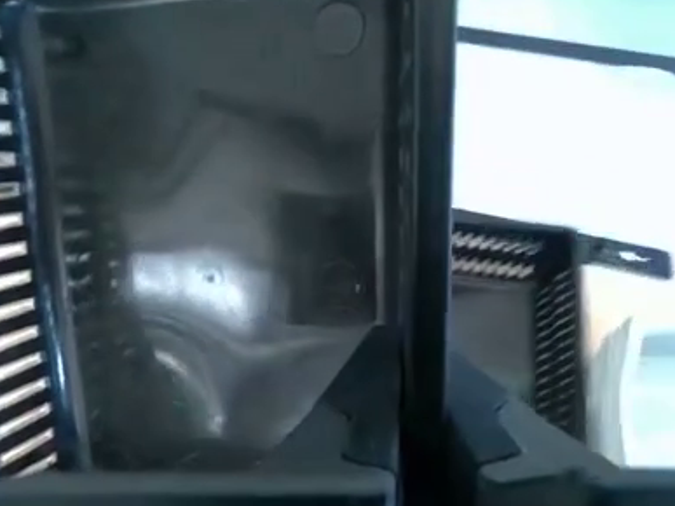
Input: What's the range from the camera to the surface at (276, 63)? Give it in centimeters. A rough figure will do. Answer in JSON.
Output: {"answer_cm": 18}
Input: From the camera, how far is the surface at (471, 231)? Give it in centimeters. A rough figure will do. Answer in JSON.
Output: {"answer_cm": 35}
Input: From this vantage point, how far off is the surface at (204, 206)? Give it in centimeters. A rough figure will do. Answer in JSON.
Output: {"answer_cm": 19}
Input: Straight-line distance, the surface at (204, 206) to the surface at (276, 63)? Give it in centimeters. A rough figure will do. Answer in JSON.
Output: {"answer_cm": 5}
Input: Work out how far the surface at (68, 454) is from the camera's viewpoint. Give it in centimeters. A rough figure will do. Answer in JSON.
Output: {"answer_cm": 21}
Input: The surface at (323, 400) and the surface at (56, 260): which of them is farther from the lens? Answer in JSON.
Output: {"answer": "surface at (56, 260)"}
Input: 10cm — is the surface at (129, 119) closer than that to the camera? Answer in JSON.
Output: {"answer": false}
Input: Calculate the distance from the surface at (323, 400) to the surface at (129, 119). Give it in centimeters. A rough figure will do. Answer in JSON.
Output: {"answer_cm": 15}
